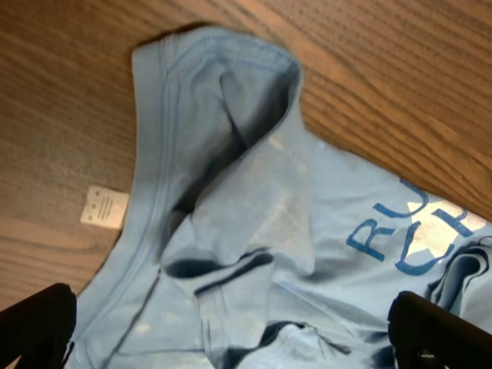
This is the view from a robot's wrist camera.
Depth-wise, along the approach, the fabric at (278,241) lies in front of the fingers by 0.10 metres.
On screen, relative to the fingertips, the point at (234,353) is lower.
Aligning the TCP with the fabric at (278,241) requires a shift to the right.
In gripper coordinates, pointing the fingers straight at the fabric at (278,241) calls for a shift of 0.03 metres to the right and 0.05 metres down.
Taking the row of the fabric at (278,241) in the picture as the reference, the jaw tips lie below it.
